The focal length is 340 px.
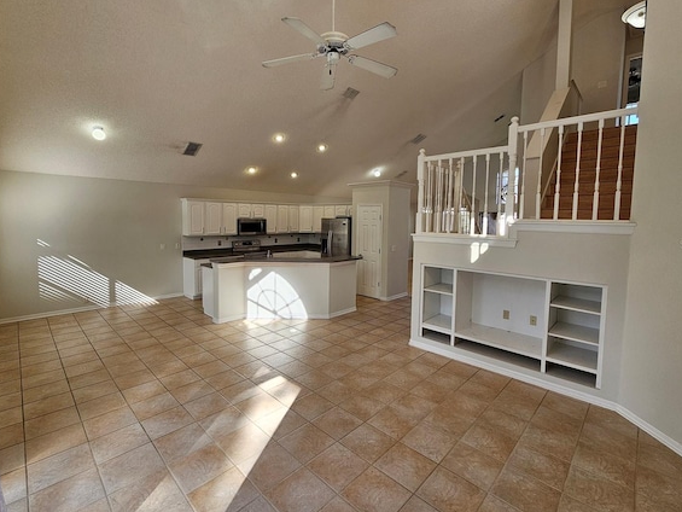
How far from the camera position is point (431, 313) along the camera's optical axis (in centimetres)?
474

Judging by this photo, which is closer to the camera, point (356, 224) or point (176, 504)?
point (176, 504)

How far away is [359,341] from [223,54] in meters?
4.12

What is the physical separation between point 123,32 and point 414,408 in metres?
4.84

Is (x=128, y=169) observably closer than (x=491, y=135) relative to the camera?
Yes

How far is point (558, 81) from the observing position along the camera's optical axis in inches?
217

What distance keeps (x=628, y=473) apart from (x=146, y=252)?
7343 millimetres

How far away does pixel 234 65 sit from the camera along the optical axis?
440cm

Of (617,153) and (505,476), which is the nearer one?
(505,476)

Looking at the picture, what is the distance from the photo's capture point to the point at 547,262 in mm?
3351

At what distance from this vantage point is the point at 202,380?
3556mm

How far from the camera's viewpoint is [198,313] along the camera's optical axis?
5979 mm

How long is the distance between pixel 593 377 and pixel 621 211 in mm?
1787

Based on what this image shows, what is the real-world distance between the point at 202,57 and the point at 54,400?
406 cm

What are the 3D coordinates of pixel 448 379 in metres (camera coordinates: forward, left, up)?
(3.64, -1.13, -1.30)

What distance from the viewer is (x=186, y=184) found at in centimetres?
705

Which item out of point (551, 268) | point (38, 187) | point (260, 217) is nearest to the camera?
point (551, 268)

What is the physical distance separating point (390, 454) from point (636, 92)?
9.20 meters

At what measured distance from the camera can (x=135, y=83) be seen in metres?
4.24

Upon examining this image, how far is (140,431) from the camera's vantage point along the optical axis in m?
2.74

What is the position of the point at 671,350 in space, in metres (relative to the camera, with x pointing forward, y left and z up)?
(2.61, -2.50, -0.71)

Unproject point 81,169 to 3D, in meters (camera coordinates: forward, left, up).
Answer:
(5.63, 4.37, 1.46)

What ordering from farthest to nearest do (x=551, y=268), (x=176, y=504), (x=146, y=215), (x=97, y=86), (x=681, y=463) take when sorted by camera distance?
(x=146, y=215)
(x=97, y=86)
(x=551, y=268)
(x=681, y=463)
(x=176, y=504)
